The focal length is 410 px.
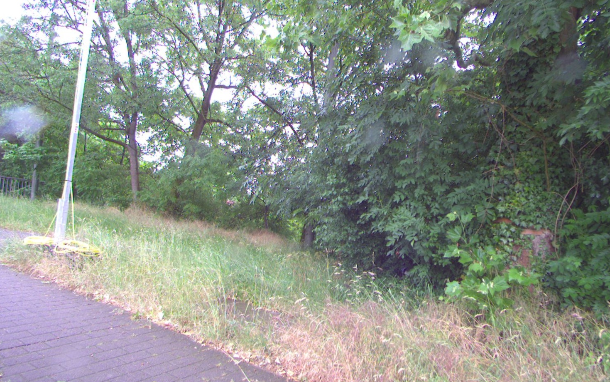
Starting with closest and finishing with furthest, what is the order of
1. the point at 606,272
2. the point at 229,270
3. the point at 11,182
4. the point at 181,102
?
1. the point at 606,272
2. the point at 229,270
3. the point at 181,102
4. the point at 11,182

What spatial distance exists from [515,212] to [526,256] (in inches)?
17.3

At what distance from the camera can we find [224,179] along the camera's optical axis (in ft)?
46.5

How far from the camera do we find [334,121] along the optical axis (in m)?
5.00

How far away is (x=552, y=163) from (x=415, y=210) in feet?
4.67

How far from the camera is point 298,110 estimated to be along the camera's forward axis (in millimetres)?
5145

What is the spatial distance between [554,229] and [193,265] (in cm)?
510

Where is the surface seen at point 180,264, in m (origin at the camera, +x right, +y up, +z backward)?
(-2.01, -1.15, -6.66)

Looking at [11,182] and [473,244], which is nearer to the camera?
[473,244]

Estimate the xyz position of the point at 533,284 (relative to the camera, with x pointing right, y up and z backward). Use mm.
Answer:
(1928, -757, -3318)

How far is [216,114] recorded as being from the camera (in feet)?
53.2

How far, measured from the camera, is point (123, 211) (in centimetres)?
1583

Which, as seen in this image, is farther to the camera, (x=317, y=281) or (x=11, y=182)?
(x=11, y=182)

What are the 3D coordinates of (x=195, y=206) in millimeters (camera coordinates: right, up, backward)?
(-4571, -636, -17409)

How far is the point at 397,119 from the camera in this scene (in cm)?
421

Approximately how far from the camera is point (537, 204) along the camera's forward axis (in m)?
4.02

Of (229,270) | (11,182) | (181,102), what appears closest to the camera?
(229,270)

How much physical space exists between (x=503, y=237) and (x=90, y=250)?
533 cm

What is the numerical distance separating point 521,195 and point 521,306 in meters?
1.09

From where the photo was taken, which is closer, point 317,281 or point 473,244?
point 473,244

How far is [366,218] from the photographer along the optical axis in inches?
213

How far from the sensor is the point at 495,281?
3.77 meters

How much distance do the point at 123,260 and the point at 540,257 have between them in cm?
518
